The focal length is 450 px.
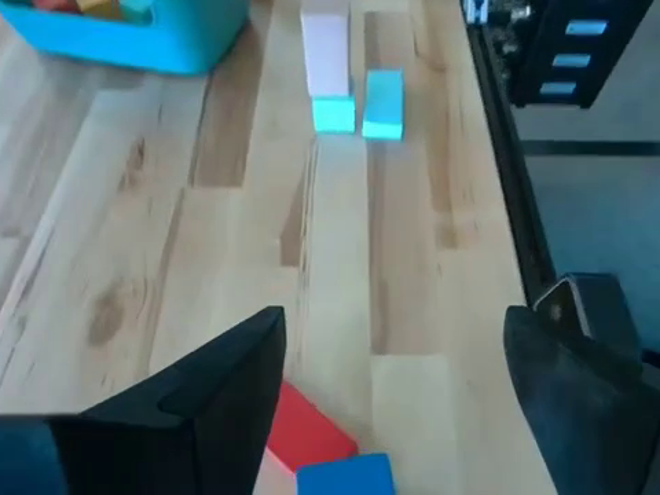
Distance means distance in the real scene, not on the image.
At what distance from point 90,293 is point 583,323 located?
0.276 meters

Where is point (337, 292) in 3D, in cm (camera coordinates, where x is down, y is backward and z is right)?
(2.7, -27.3, 0.5)

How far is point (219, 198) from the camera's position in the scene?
1.030 ft

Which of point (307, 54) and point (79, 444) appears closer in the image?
point (79, 444)

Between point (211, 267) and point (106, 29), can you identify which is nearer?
point (211, 267)

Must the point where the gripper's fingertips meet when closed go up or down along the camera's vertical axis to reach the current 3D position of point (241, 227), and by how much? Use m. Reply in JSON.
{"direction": "up", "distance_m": 0.033}

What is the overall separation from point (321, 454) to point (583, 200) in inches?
16.54

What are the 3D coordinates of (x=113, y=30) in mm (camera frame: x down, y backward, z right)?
(-162, -343, -162)

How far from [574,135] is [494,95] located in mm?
1362

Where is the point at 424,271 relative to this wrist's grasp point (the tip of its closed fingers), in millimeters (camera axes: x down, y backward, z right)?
(-5, -169, 42)

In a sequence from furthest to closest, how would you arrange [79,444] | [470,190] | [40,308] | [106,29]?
[106,29] → [470,190] → [40,308] → [79,444]

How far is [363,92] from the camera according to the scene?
36.7 cm

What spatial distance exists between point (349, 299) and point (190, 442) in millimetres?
214

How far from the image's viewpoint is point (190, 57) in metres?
0.358

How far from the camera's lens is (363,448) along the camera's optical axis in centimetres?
22.6

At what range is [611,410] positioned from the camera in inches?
2.61

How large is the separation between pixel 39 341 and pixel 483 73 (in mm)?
378

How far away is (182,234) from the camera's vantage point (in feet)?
0.984

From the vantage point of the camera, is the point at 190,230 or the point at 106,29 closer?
the point at 190,230

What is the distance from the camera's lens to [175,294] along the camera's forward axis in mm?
277

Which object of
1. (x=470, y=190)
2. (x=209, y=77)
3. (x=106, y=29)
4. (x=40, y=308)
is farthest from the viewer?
(x=209, y=77)

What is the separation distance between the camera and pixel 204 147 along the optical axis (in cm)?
34.0

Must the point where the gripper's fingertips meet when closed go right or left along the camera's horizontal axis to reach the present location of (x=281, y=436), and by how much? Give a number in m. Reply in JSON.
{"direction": "left", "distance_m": 0.041}

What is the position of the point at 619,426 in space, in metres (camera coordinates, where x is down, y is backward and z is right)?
(0.027, -0.065, 0.044)

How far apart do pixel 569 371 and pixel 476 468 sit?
0.170m

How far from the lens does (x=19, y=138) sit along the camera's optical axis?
13.87 inches

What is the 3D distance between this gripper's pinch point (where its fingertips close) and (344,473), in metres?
0.062
